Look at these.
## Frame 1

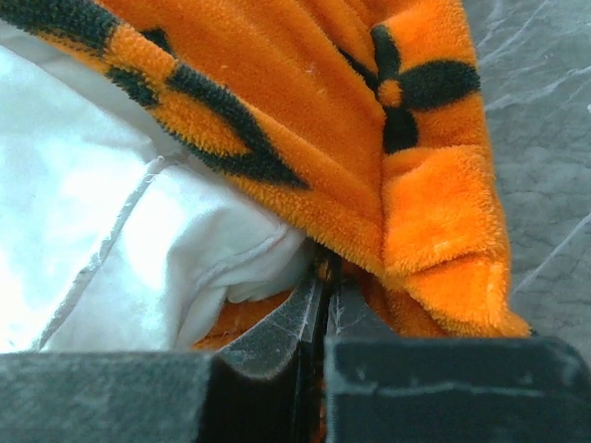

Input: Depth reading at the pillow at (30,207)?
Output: 10.0 centimetres
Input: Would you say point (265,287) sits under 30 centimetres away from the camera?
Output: yes
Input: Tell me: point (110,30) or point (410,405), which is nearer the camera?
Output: point (410,405)
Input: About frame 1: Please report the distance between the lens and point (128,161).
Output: 10.3 centimetres
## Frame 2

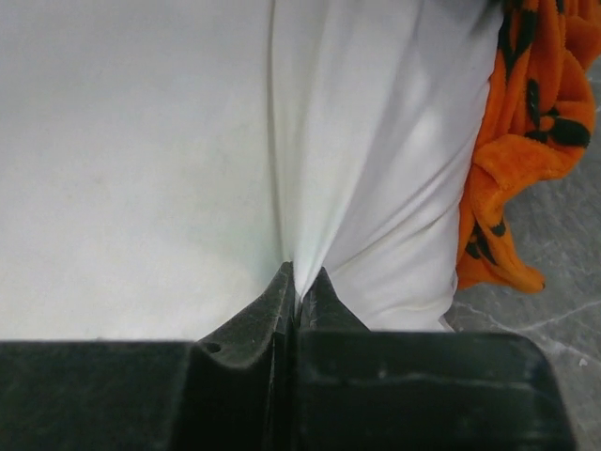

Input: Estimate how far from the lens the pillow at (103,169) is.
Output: 19.4 centimetres
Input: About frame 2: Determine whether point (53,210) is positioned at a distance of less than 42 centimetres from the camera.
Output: yes
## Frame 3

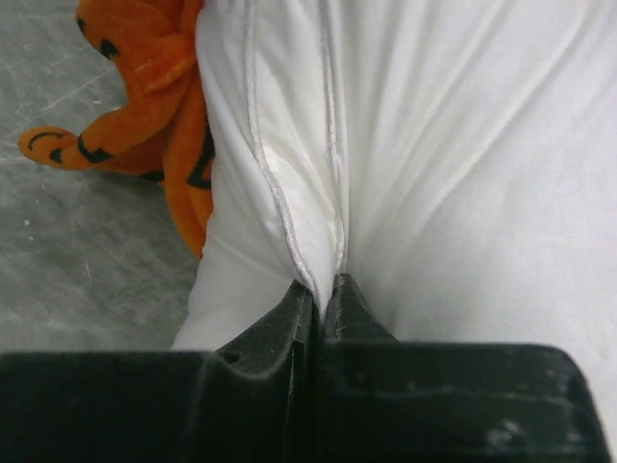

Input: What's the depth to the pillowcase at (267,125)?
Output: 14.3 centimetres
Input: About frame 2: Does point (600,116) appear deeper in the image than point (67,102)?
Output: yes
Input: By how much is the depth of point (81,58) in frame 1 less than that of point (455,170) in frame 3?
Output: 5.6 centimetres
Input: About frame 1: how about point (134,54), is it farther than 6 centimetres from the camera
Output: yes
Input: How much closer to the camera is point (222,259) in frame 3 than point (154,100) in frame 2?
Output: 3.5 centimetres
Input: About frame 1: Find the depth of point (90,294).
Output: 9.7 centimetres
